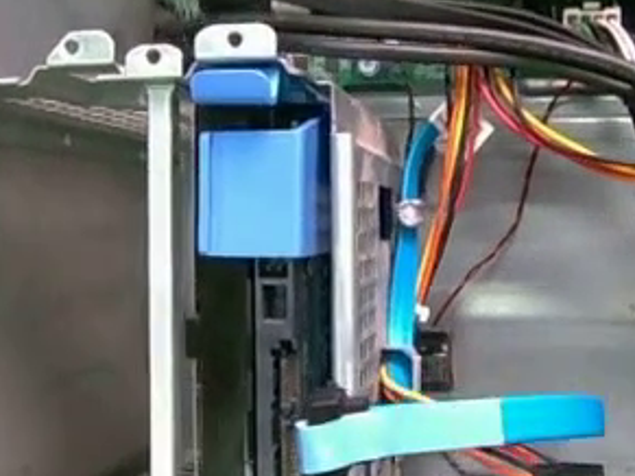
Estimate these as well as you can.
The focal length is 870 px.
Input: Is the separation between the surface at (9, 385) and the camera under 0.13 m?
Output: No.
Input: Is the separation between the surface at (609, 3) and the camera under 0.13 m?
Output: No.
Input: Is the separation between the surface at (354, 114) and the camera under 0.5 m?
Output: Yes.
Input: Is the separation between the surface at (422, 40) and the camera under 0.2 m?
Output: No.
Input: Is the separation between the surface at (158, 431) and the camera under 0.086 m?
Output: No.
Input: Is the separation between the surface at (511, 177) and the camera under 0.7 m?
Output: Yes.
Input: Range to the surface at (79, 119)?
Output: 0.263 m.
